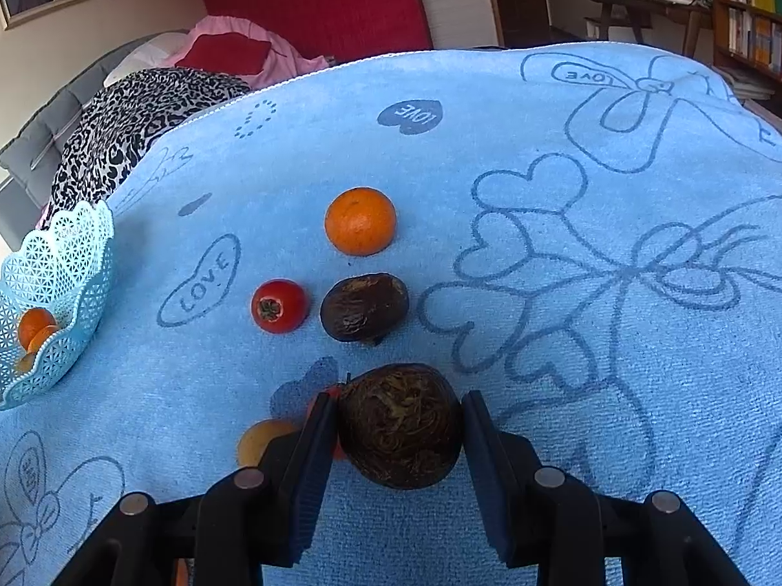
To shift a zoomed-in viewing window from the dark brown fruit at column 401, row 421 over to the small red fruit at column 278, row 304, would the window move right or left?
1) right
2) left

2

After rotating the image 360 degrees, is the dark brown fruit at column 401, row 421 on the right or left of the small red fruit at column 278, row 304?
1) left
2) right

2

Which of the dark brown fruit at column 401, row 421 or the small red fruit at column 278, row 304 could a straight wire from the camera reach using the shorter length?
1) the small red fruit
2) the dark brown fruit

2

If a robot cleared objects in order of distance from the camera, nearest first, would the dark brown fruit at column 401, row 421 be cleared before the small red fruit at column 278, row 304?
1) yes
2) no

1

